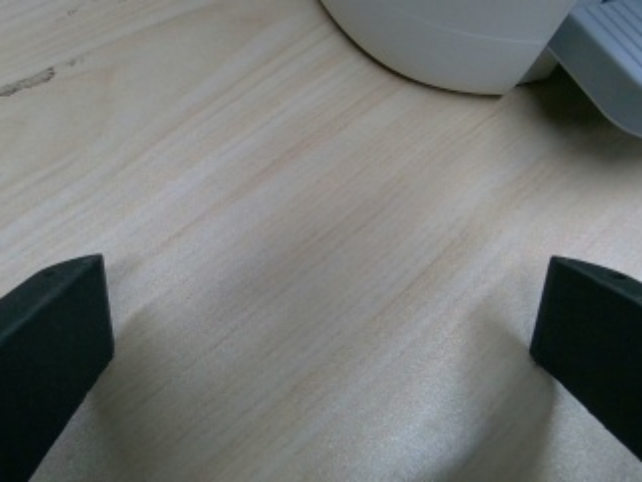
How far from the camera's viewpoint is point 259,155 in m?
0.120

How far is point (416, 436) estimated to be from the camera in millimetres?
92

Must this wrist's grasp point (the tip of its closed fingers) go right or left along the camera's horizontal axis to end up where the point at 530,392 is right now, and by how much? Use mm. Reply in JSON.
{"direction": "right", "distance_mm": 46}

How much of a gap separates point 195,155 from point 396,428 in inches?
3.35

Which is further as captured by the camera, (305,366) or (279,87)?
(279,87)

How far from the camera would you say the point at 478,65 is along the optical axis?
119mm

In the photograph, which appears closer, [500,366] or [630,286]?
[630,286]

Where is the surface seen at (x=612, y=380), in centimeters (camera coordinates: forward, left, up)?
(7.4, -4.7, -2.3)

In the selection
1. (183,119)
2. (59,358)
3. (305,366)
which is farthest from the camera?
(183,119)

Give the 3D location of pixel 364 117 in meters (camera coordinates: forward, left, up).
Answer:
(0.129, -0.012, 0.036)

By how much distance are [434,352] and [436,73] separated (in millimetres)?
76

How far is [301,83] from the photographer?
0.438 feet

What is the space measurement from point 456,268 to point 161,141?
0.086 m

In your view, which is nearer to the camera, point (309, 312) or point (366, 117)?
point (309, 312)

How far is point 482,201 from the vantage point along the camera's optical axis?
0.119 metres

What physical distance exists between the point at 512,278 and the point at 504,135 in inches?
1.75

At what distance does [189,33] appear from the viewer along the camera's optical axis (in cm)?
14.0

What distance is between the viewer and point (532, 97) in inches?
5.40

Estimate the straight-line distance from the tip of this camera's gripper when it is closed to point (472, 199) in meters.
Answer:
0.045

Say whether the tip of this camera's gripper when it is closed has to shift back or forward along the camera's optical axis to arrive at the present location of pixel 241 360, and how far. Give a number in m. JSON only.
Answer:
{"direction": "back", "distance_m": 0.018}

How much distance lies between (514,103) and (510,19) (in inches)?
1.36

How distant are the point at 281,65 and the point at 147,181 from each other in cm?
5.7

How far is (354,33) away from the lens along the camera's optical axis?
13.3 centimetres

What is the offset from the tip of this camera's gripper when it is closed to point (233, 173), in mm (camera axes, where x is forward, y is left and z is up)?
(3, 23, 26)

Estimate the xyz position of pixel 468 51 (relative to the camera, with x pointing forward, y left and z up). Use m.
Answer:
(0.116, -0.038, 0.049)

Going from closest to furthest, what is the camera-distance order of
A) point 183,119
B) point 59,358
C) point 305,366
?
point 59,358
point 305,366
point 183,119

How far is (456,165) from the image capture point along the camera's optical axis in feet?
0.406
